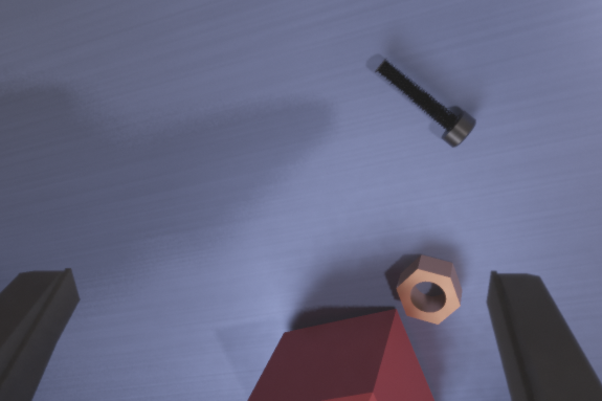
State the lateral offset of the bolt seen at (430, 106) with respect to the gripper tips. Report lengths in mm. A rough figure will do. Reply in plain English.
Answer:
The sideways correction needed to align the end effector with the bolt seen at (430, 106) is 30 millimetres right.
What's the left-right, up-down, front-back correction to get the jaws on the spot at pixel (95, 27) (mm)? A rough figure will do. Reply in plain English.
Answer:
In gripper coordinates, the offset from the fingertips to the spot at pixel (95, 27) is 65 millimetres left, 1 millimetre up and 107 millimetres forward.
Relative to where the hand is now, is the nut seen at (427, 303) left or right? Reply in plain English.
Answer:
Relative to the gripper, the nut seen at (427, 303) is on the right.
